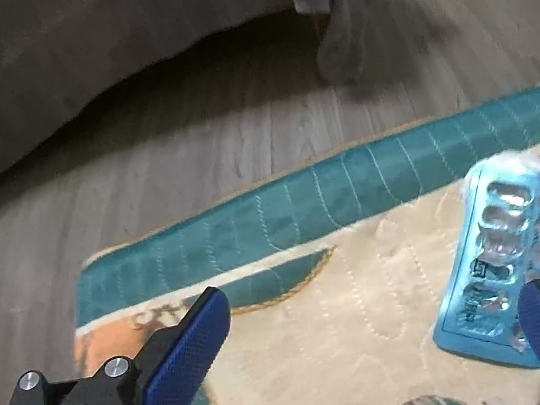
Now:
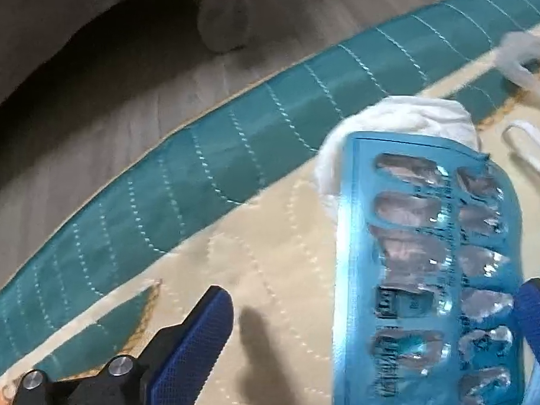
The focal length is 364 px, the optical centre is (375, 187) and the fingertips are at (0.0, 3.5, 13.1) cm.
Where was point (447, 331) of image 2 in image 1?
[511, 293]
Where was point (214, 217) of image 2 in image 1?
[384, 208]
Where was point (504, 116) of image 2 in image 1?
out of view
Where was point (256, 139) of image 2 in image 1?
[417, 162]
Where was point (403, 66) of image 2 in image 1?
[516, 130]
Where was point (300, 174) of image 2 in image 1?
[447, 189]
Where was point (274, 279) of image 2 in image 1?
[420, 254]
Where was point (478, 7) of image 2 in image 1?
out of view
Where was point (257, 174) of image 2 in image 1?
[418, 185]
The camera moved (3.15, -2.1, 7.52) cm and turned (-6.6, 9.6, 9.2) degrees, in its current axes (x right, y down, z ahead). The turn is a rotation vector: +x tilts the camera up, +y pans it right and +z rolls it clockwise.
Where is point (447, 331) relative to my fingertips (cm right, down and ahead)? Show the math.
Match in image 1: (511, 293)
Lens distortion: large, but it mostly cancels out here
With the camera's turn undone = (511, 293) rotated by (6.6, -9.6, -9.2) degrees = (454, 228)
Parallax in y = 228 − 331 = -103 px
Pixels from centre = 228 − 187 = 41 px
Depth = (focal length × move down − pixels from centre × move ahead) / parallax = (364 × (-2.1) − 41 × 7.52) / (-103) = (-764.4 − 308.32) / (-103) = -1072.72 / (-103) = 10.4 cm
Right of the camera ≈ 2.2 cm
Down from the camera ≈ 4.4 cm
From the fingertips = (right, down, depth) − fingertips = (2.2, 4.4, 10.4) − (0.0, 3.5, 13.1) = (2.2, 0.9, -2.7) cm
Between the fingers? maybe
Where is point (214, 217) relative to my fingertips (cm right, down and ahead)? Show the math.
Match in image 1: (384, 208)
Lens distortion: too large to triangulate
Depth ≈ 12.7 cm
Right of the camera ≈ -6.0 cm
Down from the camera ≈ 1.1 cm
From the fingertips = (right, down, depth) − fingertips = (-6.0, 1.1, 12.7) − (0.0, 3.5, 13.1) = (-6.0, -2.4, -0.4) cm
Between the fingers? no
